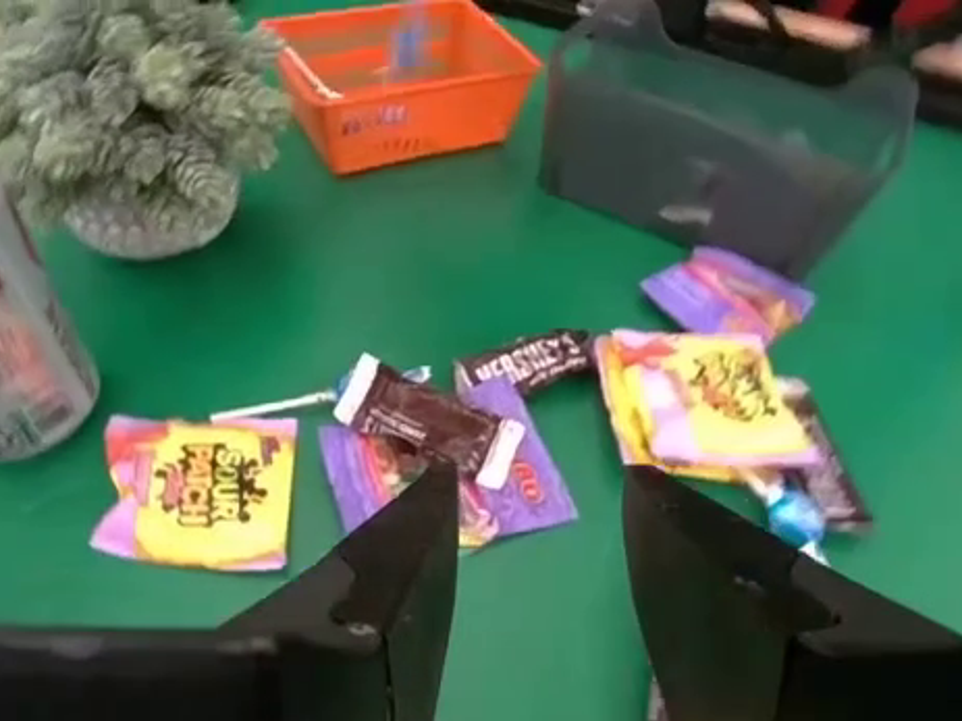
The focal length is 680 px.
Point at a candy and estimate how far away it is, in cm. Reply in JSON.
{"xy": [202, 476], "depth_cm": 26.6}
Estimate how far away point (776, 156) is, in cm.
34.1
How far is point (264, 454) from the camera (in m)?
0.285
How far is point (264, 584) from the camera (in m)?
0.257
